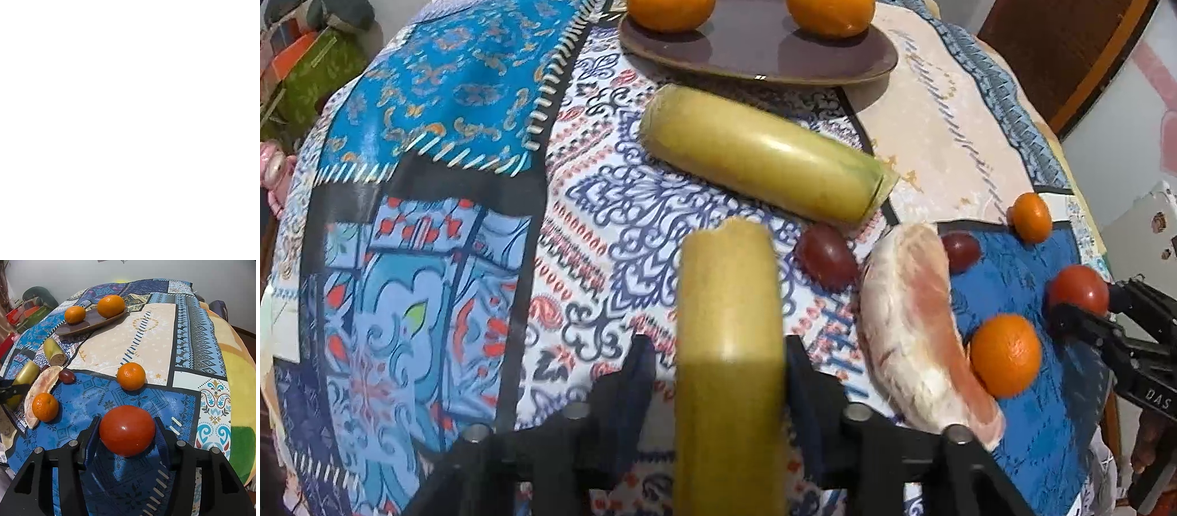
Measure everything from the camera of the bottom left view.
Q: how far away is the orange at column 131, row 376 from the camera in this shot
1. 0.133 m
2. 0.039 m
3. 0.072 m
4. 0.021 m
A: 1
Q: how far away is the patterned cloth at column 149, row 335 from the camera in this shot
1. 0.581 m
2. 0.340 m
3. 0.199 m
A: 3
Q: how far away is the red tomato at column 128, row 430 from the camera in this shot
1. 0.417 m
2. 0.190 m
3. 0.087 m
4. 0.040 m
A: 3
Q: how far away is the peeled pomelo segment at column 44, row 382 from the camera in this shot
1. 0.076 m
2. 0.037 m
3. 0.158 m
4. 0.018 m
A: 3
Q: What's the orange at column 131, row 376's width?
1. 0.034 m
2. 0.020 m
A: 1
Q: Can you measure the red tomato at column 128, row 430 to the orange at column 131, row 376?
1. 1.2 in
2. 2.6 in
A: 2
